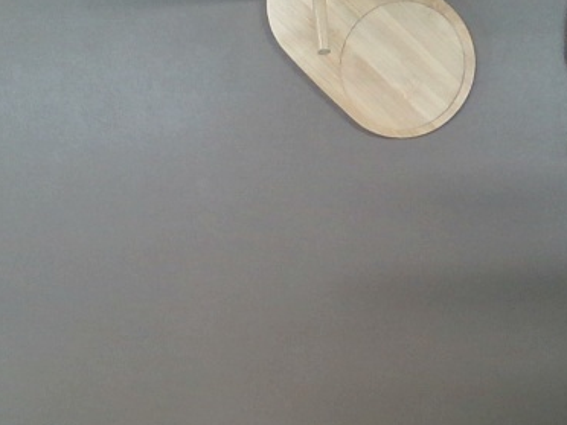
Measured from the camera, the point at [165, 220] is 0.604 m away.
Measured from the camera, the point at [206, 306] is 0.615 m away.
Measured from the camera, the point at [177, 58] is 0.583 m away.
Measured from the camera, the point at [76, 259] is 0.611 m away.
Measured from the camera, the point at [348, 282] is 0.608 m away.
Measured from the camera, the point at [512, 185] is 0.591 m away.
